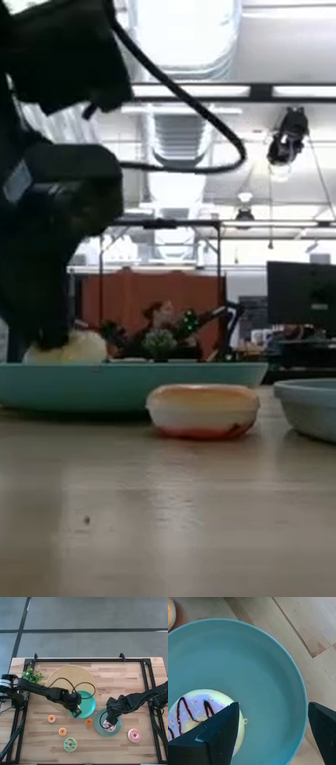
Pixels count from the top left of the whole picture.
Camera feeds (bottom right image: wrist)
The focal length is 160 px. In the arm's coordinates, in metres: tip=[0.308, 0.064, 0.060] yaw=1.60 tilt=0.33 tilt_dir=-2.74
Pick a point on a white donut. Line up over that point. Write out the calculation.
White donut: at (192, 711)
Spot straight below the gripper: (279, 698)
Error right in the image ≈ -0.082 m
Error up in the image ≈ -0.011 m
Image right, in the arm's axes = (cos(yaw), sin(yaw)) = (cos(1.60), sin(1.60)) = (-0.029, 1.000)
Image up, in the arm's axes = (-sin(yaw), cos(yaw)) = (-1.000, -0.029)
Move = error right · image right + error up · image up = -0.082 · (-0.029, 1.000) + (-0.011) · (-1.000, -0.029) = (0.013, -0.082) m
Goal = tip + move = (0.308, 0.064) + (0.013, -0.082) = (0.321, -0.018) m
Length of the move = √(0.013² + (-0.082)²) = 0.083 m
Lined up before moving (within 0.02 m)? 0.083 ≥ 0.02, so no
